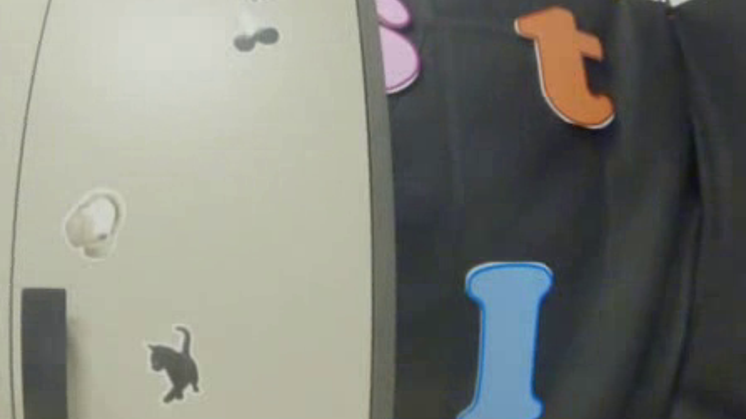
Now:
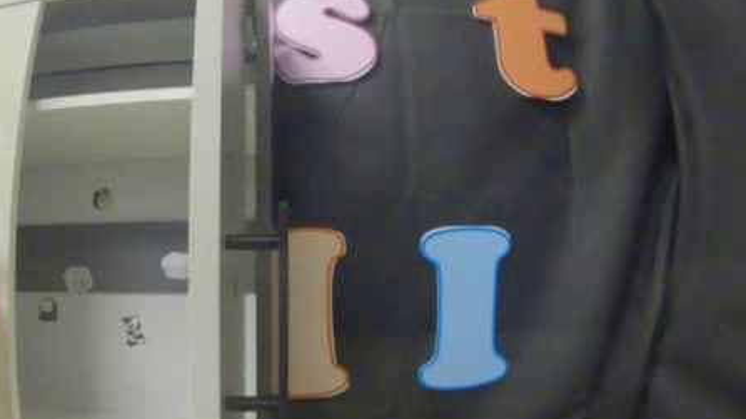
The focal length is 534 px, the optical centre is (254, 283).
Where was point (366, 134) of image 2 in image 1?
[410, 156]
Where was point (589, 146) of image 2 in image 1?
[623, 178]
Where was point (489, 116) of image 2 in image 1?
[531, 142]
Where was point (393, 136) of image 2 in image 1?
[432, 158]
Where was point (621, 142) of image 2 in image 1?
[652, 176]
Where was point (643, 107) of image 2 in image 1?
[676, 140]
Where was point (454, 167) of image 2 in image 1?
[495, 195]
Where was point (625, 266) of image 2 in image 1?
[656, 301]
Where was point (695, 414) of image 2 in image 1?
out of view
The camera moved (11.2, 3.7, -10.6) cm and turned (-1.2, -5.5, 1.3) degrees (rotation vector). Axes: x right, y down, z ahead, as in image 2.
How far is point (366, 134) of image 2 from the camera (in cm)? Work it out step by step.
Same point in image 1: (410, 156)
Lens distortion: too large to triangulate
Depth by eye ≈ 85.9 cm
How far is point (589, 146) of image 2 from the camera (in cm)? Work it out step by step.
Same point in image 1: (623, 178)
Lens distortion: too large to triangulate
Depth by eye ≈ 78.8 cm
